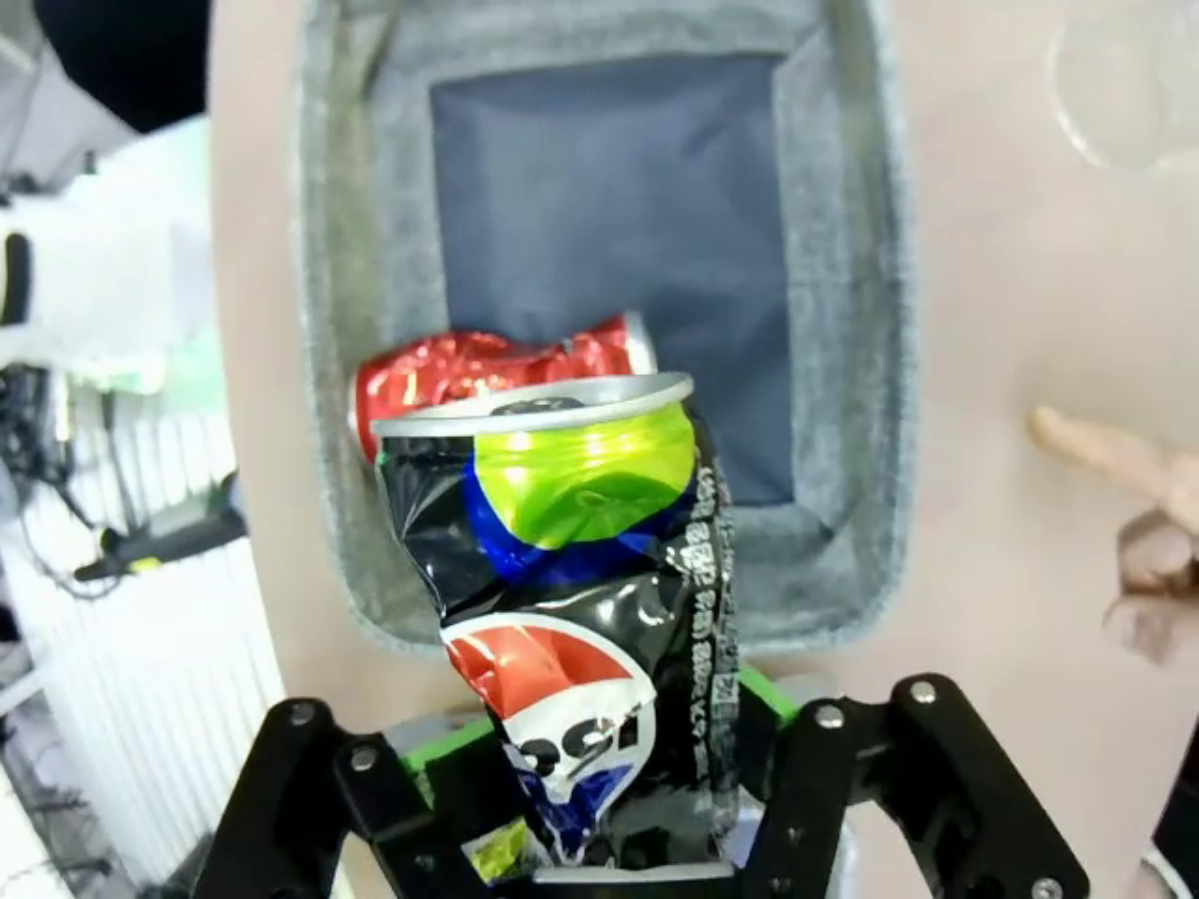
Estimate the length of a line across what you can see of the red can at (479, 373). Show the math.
Actual size ~ 12.6 cm
Edge pixels: (349, 416), (641, 322)
Size in the image = sqrt((641 - 349)**2 + (416 - 322)**2) = 307 px
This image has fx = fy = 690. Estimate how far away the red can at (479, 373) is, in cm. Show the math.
Depth = focal length * actual size / size in the image = 690 * 12.6 / 307 = 28.3 cm
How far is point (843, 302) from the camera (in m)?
0.27
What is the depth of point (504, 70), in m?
0.28
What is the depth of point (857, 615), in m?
0.24
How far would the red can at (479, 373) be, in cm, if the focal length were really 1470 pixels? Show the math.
Depth = focal length * actual size / size in the image = 1470 * 12.6 / 307 = 60.3 cm
